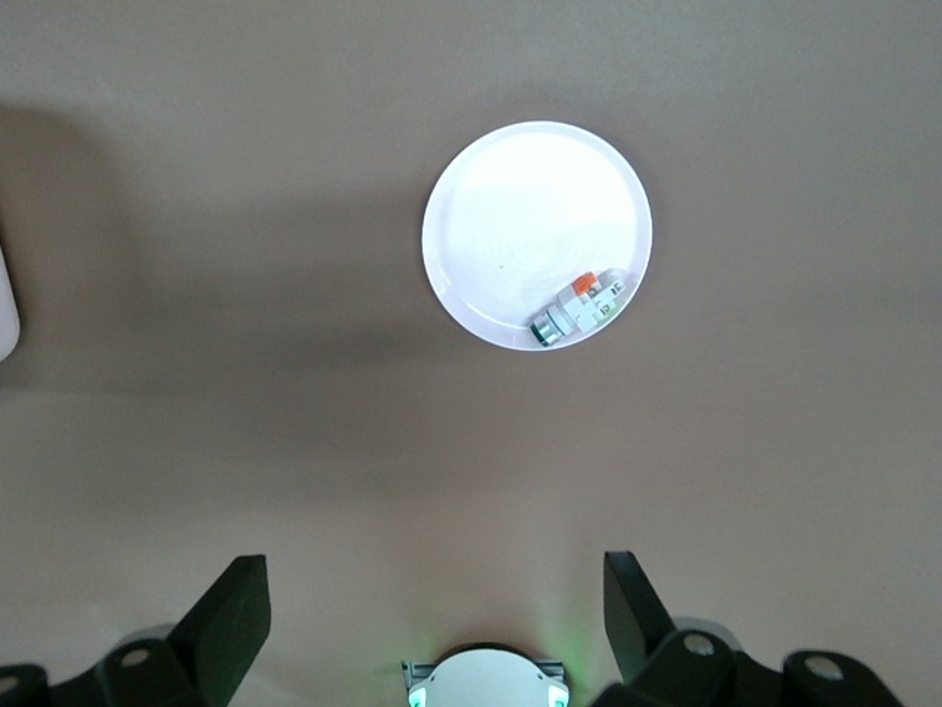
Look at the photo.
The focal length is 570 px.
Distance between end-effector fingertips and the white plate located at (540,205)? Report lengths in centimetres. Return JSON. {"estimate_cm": 35.6}
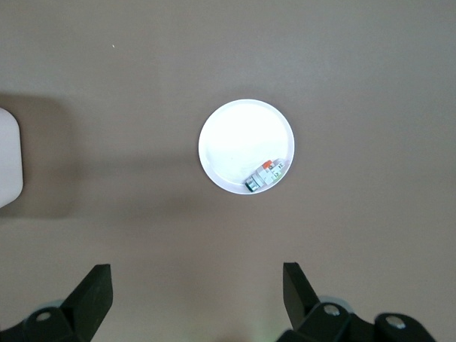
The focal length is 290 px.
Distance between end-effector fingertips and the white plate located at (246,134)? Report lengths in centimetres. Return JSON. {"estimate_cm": 43.1}
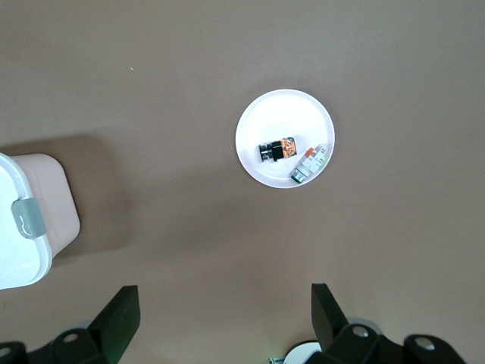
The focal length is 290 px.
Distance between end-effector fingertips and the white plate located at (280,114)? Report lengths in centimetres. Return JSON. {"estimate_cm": 44.2}
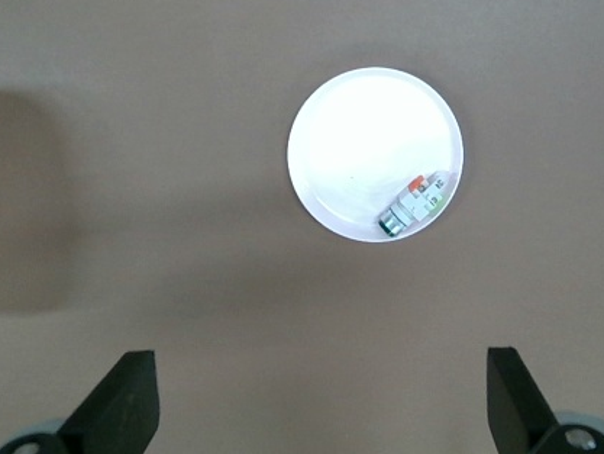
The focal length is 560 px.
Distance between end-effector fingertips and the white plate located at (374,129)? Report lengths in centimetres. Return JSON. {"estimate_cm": 44.9}
